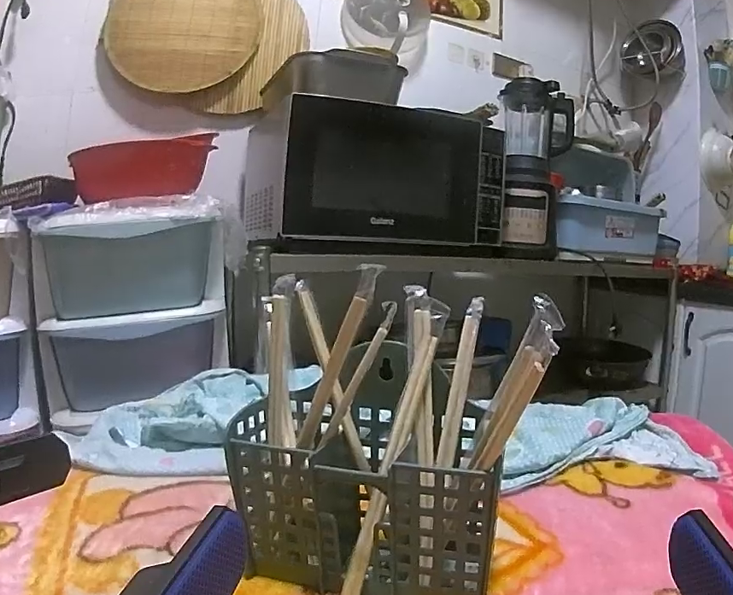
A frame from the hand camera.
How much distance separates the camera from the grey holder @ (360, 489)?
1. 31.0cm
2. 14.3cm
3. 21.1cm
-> 1. 31.0cm
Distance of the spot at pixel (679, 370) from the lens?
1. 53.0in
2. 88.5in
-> 1. 53.0in
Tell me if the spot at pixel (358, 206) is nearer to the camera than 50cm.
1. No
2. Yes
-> 1. No
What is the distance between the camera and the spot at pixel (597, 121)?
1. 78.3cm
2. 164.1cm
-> 2. 164.1cm
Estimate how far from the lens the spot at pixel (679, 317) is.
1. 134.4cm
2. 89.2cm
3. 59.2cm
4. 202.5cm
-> 1. 134.4cm
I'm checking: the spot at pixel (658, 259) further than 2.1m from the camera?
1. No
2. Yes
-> 1. No
